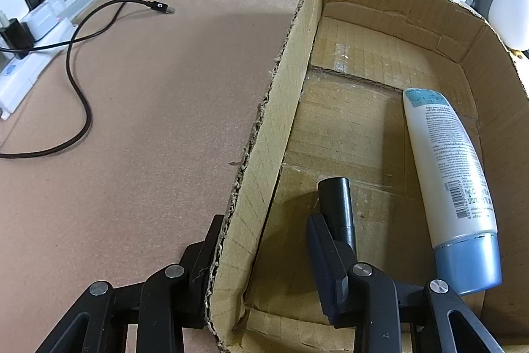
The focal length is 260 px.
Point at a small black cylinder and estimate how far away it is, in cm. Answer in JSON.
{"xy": [338, 207], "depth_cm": 11.7}
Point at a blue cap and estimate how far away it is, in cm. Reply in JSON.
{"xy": [468, 263], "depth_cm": 9.4}
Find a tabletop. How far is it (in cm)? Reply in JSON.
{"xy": [125, 136], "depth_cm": 15.3}
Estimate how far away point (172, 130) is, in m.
0.157
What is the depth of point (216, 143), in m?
0.154
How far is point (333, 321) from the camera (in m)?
0.065
